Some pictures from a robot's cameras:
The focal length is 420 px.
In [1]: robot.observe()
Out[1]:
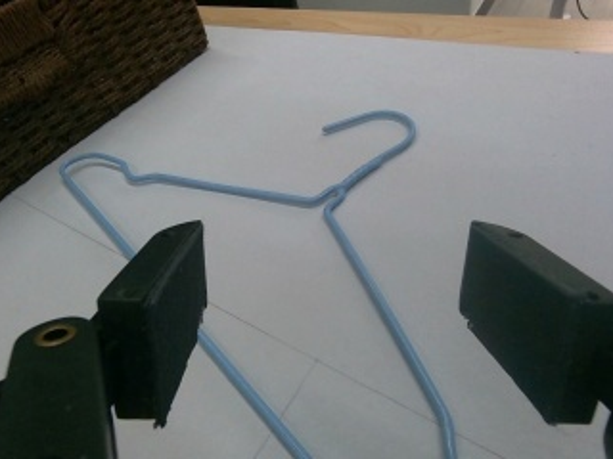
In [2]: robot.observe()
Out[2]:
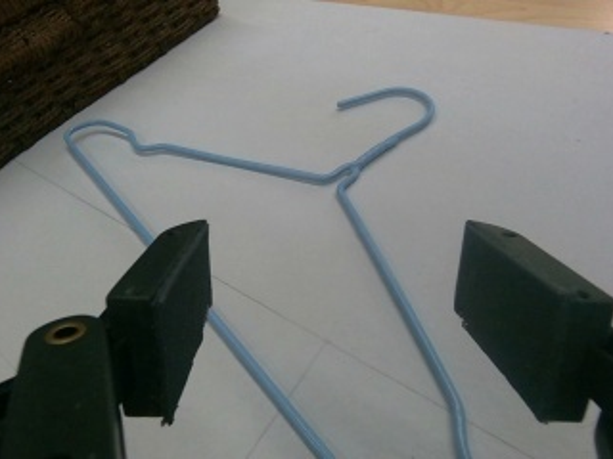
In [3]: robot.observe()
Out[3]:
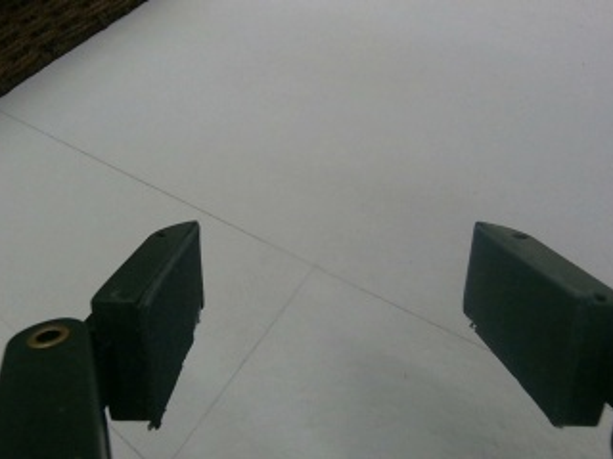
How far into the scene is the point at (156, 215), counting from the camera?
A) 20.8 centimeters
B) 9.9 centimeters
A
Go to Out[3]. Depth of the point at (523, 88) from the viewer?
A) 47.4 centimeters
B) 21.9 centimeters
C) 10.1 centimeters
B
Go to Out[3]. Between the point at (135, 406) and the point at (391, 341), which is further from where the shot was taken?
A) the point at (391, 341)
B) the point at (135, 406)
A
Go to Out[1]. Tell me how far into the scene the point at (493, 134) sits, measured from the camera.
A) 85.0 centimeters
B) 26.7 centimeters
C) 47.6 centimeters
B
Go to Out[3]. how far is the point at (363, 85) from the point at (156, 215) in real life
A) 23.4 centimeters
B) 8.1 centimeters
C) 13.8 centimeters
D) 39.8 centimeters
C
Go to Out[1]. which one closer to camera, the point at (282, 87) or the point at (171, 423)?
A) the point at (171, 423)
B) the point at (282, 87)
A
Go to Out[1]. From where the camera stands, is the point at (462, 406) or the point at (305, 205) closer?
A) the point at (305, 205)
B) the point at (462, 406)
B
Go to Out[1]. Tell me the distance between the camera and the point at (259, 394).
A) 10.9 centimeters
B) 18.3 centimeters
B
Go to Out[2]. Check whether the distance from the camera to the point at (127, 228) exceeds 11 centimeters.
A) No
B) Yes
B
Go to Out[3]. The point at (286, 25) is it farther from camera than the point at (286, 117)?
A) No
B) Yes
B
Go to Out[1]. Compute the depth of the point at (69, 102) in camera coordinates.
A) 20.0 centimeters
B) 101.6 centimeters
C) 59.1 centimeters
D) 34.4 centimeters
D
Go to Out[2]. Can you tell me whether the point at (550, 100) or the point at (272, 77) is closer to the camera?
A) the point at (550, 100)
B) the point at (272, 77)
A
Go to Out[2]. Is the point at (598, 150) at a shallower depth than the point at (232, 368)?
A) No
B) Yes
A
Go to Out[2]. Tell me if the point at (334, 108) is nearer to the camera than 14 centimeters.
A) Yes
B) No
B
